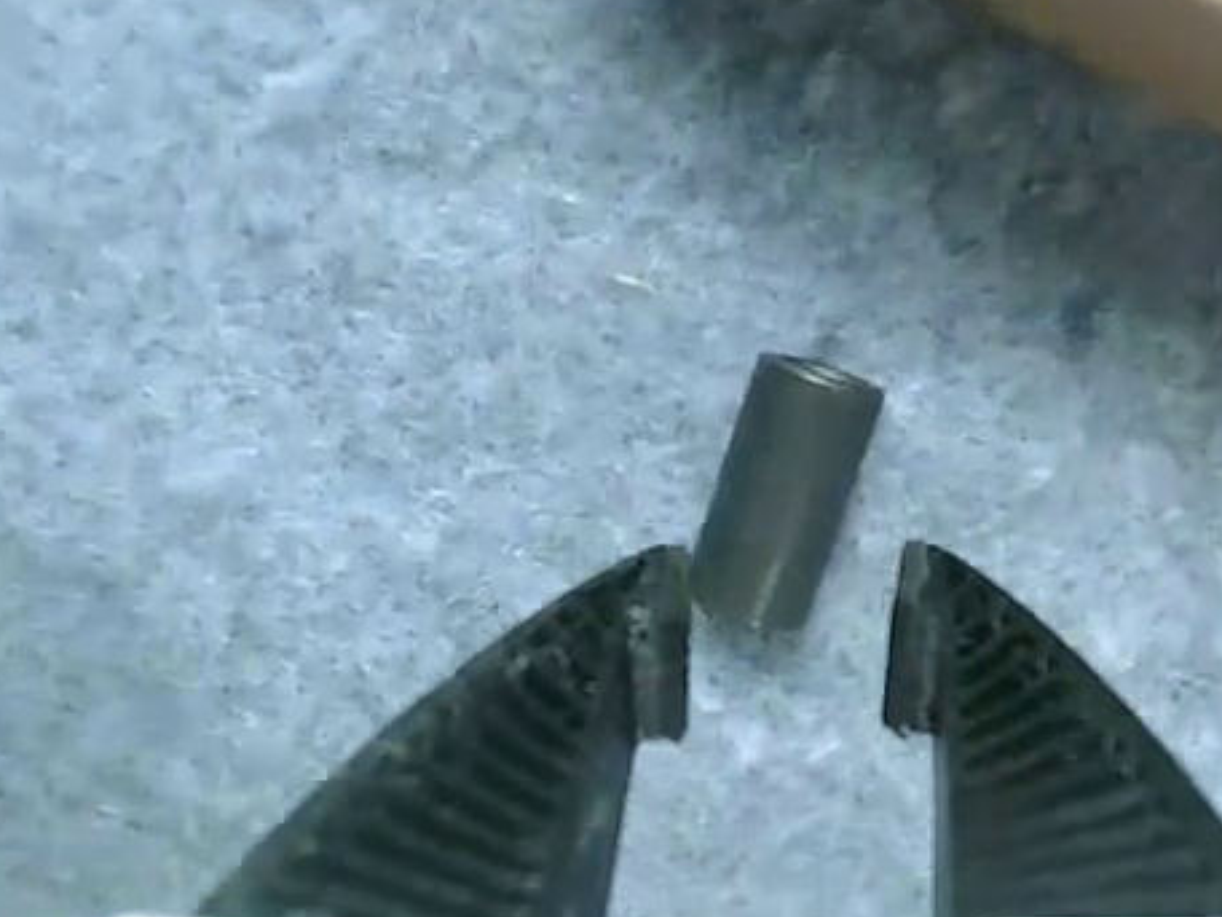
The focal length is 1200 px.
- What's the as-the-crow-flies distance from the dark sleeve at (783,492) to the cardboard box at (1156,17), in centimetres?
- About 7.2 centimetres.
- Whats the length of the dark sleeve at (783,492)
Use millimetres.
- close to 37 millimetres
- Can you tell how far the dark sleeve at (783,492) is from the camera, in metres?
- I'd estimate 0.156 metres.
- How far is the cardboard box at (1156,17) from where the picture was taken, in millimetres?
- 128 millimetres from the camera.
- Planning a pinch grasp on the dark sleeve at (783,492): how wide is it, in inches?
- Looks like 0.7 inches.
